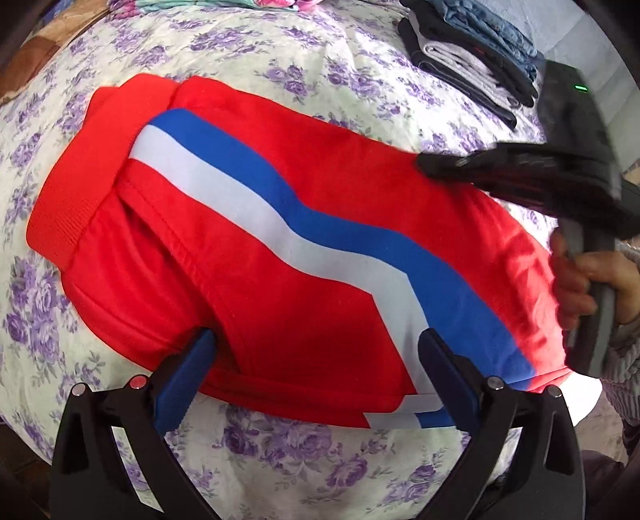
Q1. distance from camera to the point at column 408, row 292, in millimetres?
A1. 134mm

Q2. Please identify which of the point at column 273, row 121 and the point at column 249, row 420 is nearest the camera.
A2. the point at column 249, row 420

Q3. Guess how far the point at column 309, row 322 is from the lens. Answer in millimetres.
A3. 115mm

Q4. How much distance separates the camera from the point at column 218, row 66, in millimetres?
A4. 146mm

Q5. Please compare the point at column 151, row 212 and the point at column 253, row 100 and say which is nearer to the camera.
A5. the point at column 151, row 212

Q6. Tell me the distance between the point at column 253, row 100 and the point at column 151, row 212. Answer in millimetres.
A6. 88mm

